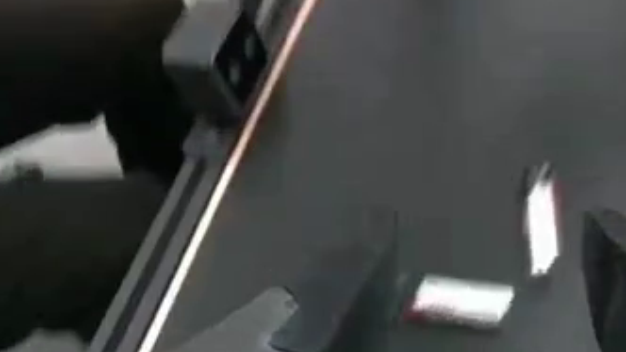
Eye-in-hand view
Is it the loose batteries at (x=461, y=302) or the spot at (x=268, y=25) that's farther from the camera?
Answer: the spot at (x=268, y=25)
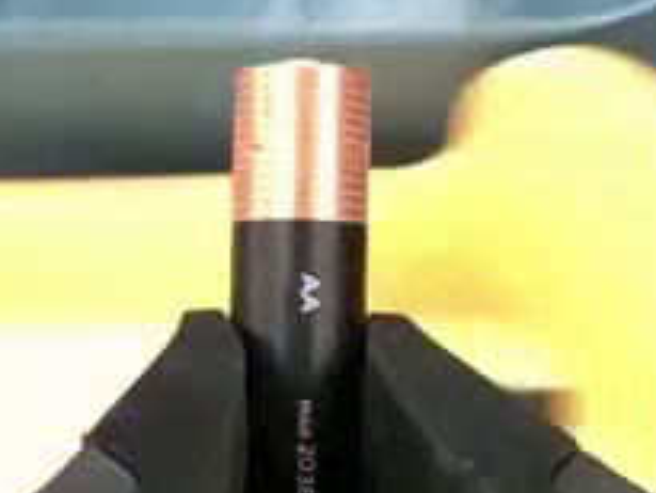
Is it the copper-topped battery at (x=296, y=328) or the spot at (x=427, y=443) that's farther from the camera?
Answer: the copper-topped battery at (x=296, y=328)
